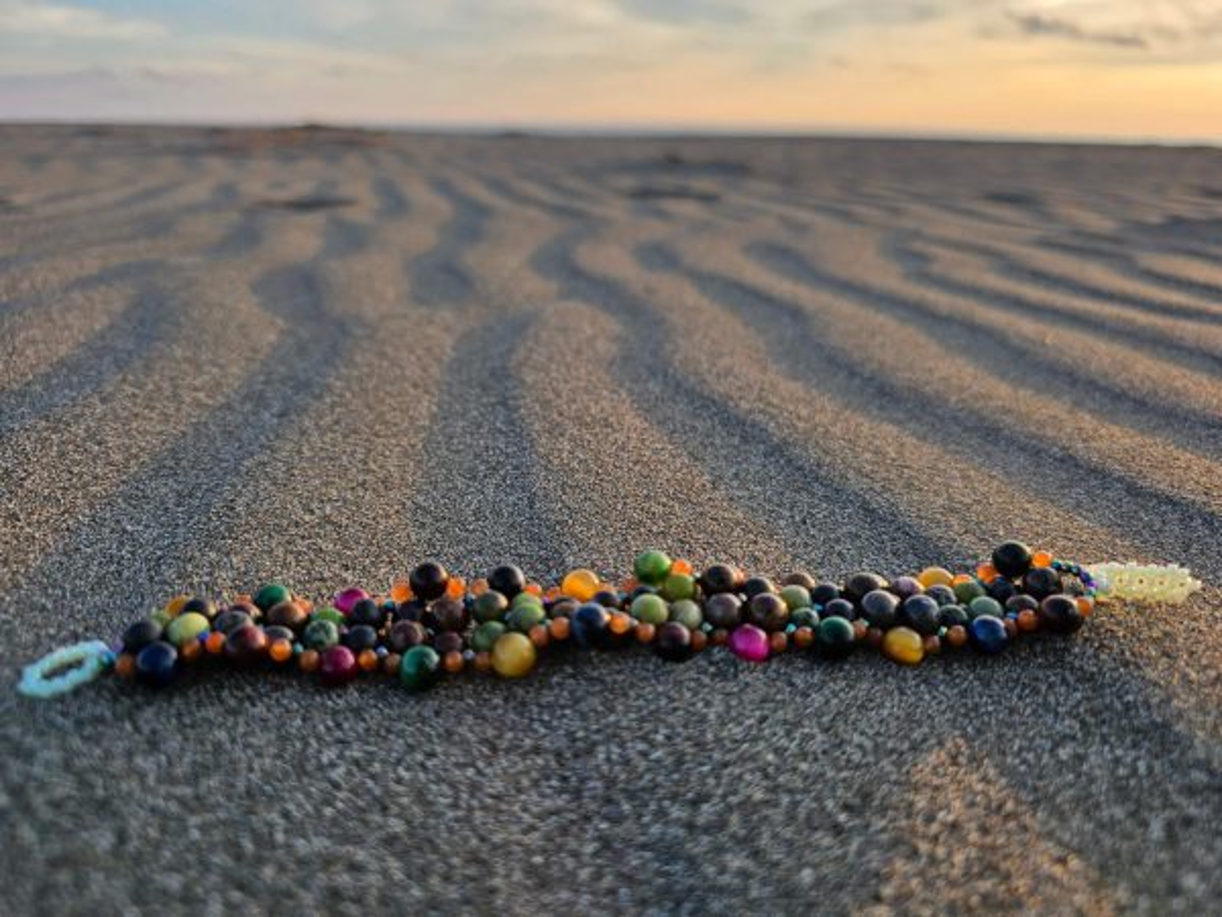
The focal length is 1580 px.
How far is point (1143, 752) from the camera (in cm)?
23.3
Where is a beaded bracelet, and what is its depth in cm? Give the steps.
Position in the image: (614, 616)
Edges: (27, 673), (1192, 583)
Size in the image = √((1192 − 27)² + (673 − 583)²) = 1168 px
True size ≈ 19.0 cm
Distance from the camera = focal length × true size / size in the image = 1580 × 19.0 / 1168 = 25.7 cm
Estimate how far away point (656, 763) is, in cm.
23.6
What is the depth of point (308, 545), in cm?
29.0
